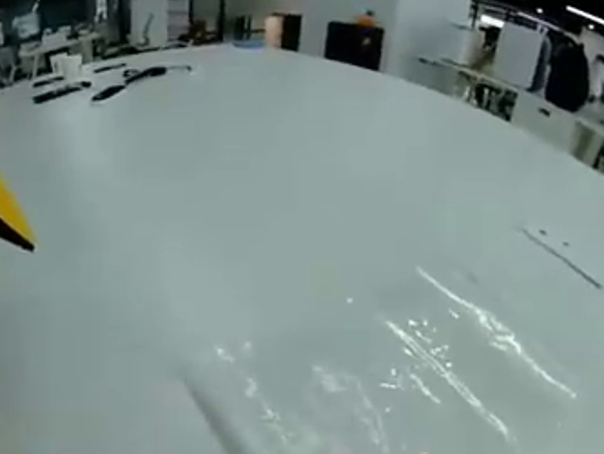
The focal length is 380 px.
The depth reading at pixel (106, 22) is 4644 mm.
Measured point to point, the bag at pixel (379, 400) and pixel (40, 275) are 277 mm apart.
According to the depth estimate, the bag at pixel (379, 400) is 207 mm from the camera.
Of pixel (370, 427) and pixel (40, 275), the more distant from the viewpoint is pixel (40, 275).
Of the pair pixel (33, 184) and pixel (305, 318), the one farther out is pixel (33, 184).
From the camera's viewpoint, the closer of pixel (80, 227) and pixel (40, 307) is pixel (40, 307).
